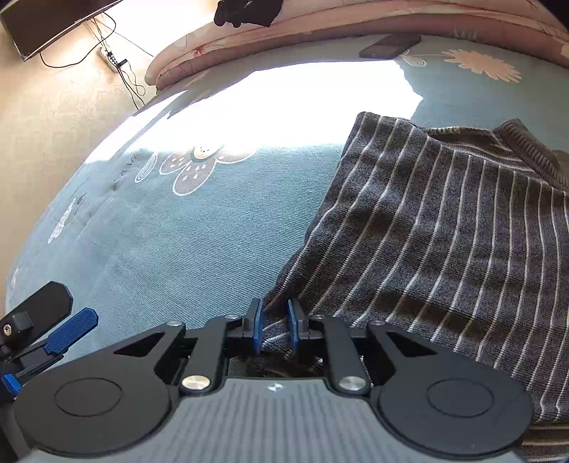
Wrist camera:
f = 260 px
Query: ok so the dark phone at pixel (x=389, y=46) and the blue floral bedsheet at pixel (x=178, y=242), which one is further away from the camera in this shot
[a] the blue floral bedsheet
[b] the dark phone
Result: b
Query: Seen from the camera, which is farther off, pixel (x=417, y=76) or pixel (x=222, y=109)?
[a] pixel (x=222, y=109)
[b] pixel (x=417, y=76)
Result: a
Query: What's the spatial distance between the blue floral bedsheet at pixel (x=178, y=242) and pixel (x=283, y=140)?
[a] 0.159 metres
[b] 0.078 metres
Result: a
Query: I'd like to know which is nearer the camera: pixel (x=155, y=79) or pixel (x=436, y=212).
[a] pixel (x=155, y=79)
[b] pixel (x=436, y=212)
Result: b
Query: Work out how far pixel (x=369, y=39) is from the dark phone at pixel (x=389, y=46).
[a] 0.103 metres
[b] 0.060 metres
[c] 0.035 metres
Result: a
